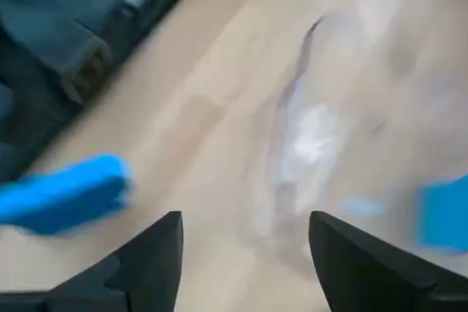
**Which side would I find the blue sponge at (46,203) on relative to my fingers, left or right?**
left

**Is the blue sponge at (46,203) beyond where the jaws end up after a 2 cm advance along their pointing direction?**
yes

